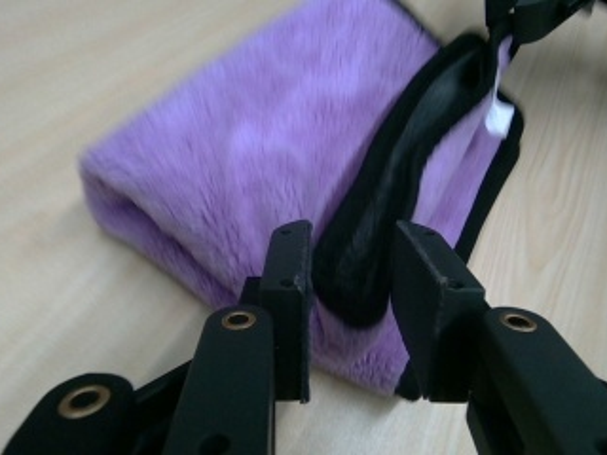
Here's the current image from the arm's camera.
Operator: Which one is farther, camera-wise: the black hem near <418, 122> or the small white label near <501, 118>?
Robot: the small white label
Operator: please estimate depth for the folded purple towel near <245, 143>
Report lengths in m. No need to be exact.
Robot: approx. 0.19 meters
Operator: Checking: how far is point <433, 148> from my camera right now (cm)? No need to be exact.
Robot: approx. 18 centimeters
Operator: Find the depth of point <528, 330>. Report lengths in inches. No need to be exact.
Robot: approx. 3 inches
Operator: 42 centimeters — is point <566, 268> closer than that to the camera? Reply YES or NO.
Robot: YES
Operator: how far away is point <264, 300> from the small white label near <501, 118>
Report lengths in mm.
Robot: approx. 219 millimeters
